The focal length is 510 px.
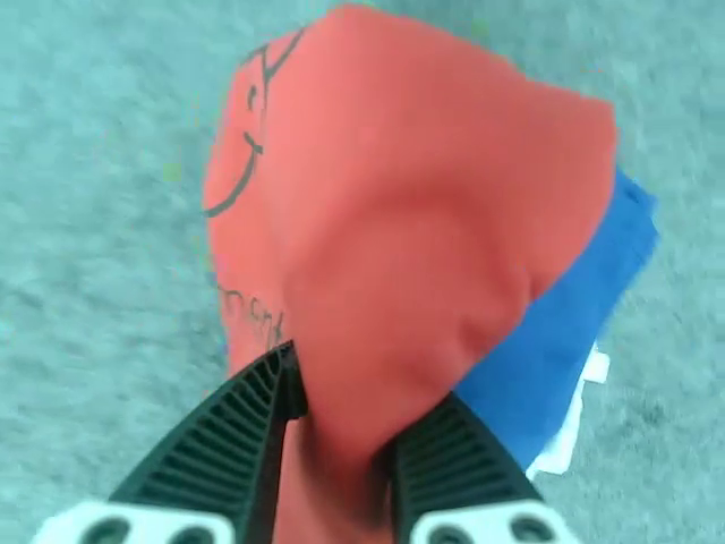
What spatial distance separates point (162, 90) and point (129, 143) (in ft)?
0.118

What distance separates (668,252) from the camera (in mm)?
316

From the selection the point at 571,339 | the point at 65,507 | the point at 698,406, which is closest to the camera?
the point at 571,339

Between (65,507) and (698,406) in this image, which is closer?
(65,507)

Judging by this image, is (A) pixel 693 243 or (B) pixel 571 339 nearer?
(B) pixel 571 339

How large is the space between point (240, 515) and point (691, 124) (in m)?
0.351

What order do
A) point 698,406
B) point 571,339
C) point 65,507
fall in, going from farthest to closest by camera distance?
1. point 698,406
2. point 65,507
3. point 571,339

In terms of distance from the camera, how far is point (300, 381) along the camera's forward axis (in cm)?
12.0

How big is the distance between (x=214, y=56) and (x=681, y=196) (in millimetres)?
294

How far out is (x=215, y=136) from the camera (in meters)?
0.295

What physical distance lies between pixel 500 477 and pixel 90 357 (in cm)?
26.6

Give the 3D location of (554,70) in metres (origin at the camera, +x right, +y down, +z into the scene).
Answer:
(0.111, -0.124, 0.314)

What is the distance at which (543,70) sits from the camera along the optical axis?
314mm

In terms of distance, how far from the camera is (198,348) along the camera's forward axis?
28.9 centimetres

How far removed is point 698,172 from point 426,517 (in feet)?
1.074

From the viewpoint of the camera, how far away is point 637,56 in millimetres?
319

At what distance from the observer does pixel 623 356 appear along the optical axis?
0.312 m

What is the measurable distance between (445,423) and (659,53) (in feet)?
1.052

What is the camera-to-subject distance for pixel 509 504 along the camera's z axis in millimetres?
77

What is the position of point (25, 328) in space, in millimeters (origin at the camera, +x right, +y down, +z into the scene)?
(-192, 31, 282)

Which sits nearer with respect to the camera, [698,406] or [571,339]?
[571,339]

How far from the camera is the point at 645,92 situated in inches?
12.53

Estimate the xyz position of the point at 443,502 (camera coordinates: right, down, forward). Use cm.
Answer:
(1.1, 3.7, 8.2)
